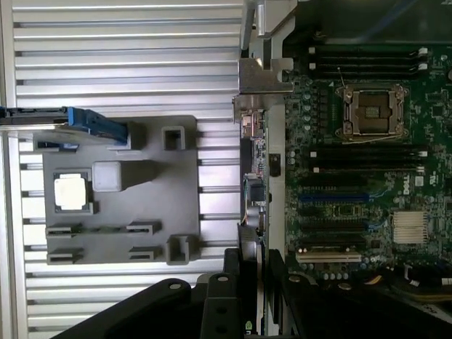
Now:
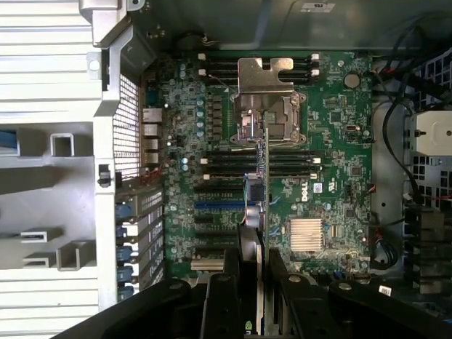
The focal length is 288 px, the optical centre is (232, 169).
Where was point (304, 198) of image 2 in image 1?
[405, 192]
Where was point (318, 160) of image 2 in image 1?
[425, 153]
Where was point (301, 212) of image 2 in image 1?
[403, 204]
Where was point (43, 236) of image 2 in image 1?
[148, 230]
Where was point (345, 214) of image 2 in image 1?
[446, 207]
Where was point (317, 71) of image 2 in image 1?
[425, 65]
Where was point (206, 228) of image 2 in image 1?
[309, 221]
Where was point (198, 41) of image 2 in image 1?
[310, 34]
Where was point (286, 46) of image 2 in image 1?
[392, 41]
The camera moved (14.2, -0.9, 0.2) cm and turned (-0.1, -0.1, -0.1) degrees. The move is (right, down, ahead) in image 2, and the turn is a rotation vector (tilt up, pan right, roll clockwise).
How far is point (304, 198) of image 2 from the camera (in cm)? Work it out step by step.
In image 1: (405, 192)
Lens distortion: small
With the camera's turn undone = (405, 192) rotated by (0.1, 0.1, 0.1) degrees = (406, 192)
Parallax in x = 406 - 304 = 102 px
Pixels from centre = 406 - 232 = 174 px
Depth = (focal length × move right - pixels from centre × move ahead) / parallax = (288 × 14.2 - 174 × 0.2) / 102 = (4089.6 - 34.8) / 102 = 4054.8 / 102 = 39.8 cm
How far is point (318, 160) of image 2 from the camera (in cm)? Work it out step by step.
In image 1: (425, 153)
Lens distortion: small
With the camera's turn undone = (425, 153) rotated by (0.1, 0.1, 0.1) degrees = (426, 153)
Parallax in x = 426 - 318 = 108 px
Pixels from centre = 426 - 232 = 194 px
Depth = (focal length × move right - pixels from centre × move ahead) / parallax = (288 × 14.2 - 194 × 0.2) / 108 = (4089.6 - 38.8) / 108 = 4050.8 / 108 = 37.5 cm
